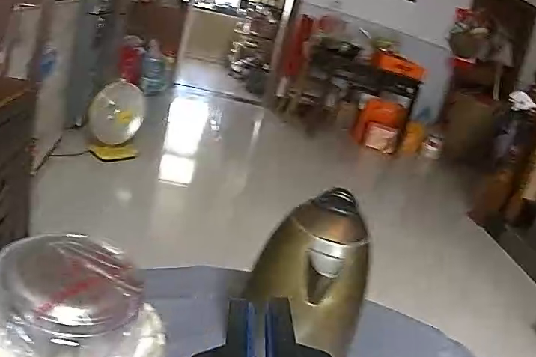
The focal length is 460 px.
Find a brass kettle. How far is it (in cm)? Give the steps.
Pixel: (311, 262)
Endpoints: (271, 235), (364, 291)
Apparent size = sqrt((364 - 271)^2 + (291 - 235)^2) = 109 px
True size ≈ 12.4 cm
Depth = focal length * true size / apparent size = 460 * 12.4 / 109 = 52.3 cm
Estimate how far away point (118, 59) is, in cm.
369.7
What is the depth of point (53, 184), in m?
2.082
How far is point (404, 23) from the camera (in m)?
4.356
